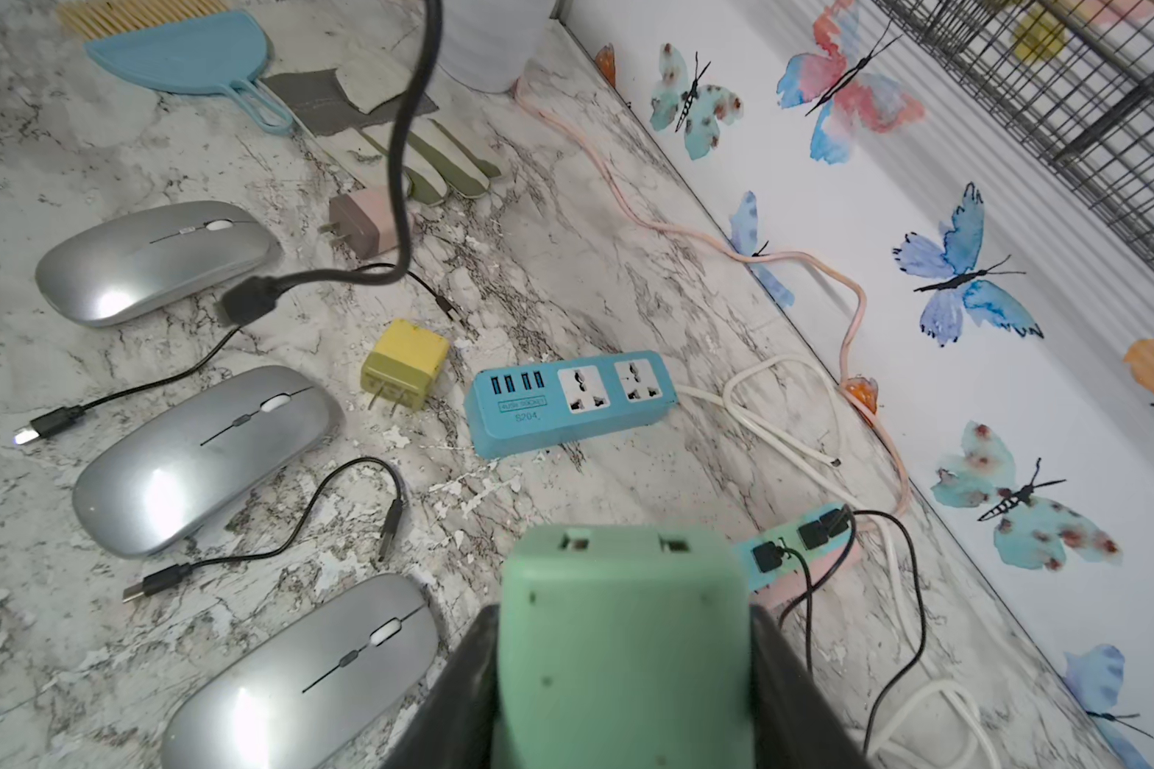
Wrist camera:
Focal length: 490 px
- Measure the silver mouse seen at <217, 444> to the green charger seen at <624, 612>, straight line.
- Approx. 0.270 meters
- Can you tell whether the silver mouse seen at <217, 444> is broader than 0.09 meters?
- No
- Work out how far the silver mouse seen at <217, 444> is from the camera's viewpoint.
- Approx. 0.252 meters
